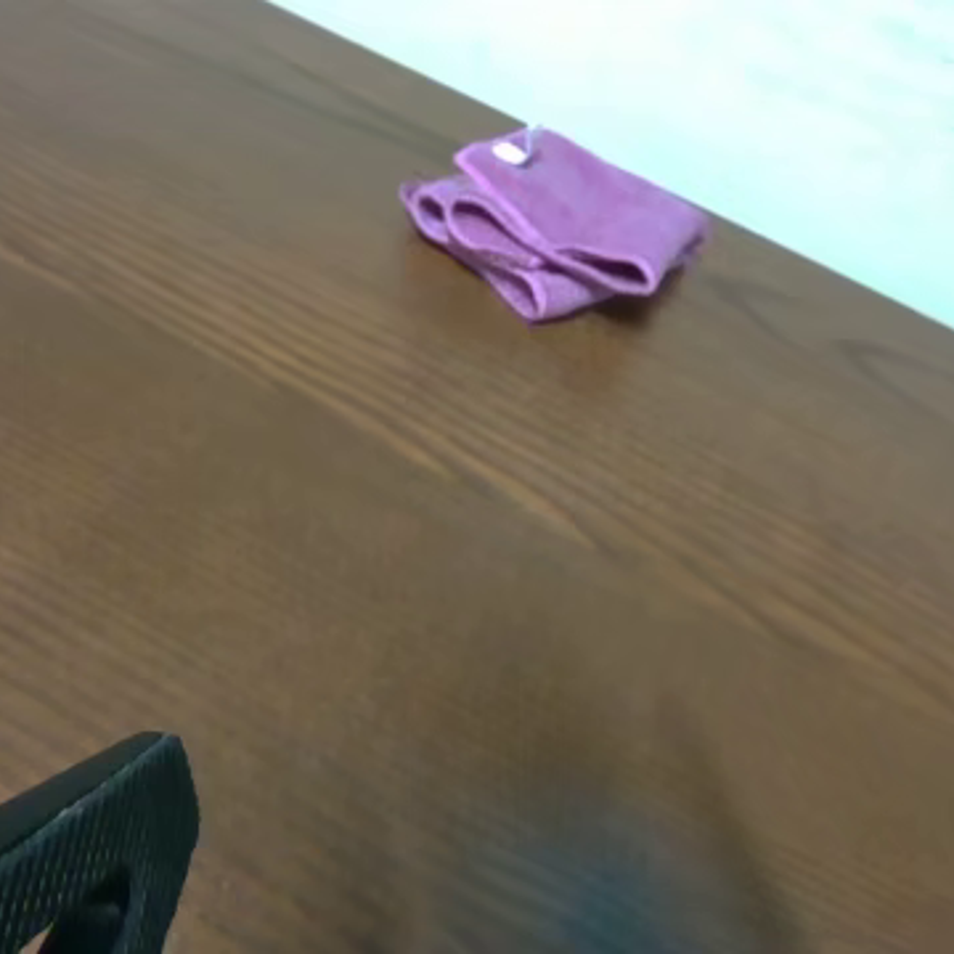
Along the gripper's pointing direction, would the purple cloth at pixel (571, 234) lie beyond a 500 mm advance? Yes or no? no
